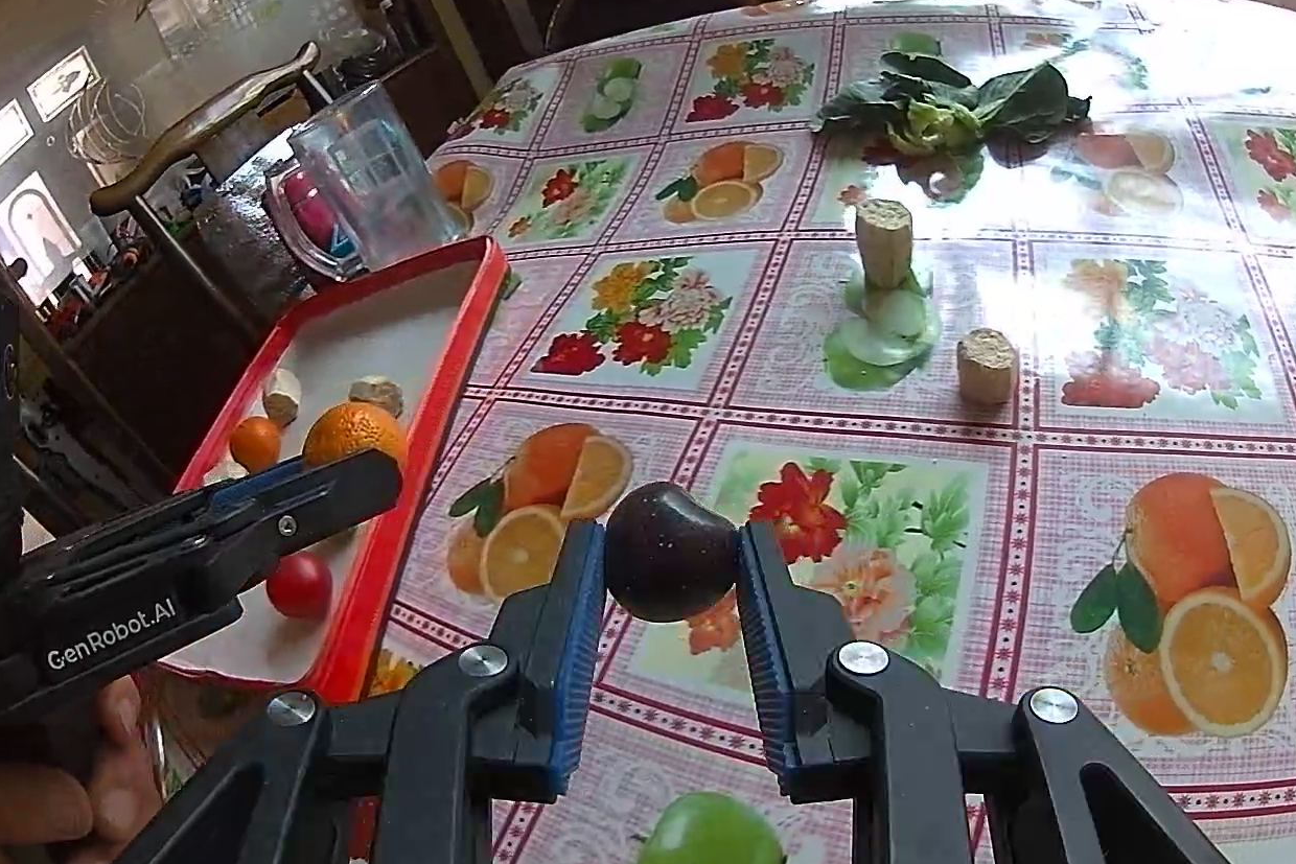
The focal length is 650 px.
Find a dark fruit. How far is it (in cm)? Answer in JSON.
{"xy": [669, 556], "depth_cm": 11.6}
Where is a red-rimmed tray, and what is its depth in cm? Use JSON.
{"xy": [414, 320], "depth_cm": 41.2}
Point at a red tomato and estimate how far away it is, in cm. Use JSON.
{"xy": [297, 584], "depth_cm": 23.6}
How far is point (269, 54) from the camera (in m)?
1.249
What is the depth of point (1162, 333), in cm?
20.7
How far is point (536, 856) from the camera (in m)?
0.153
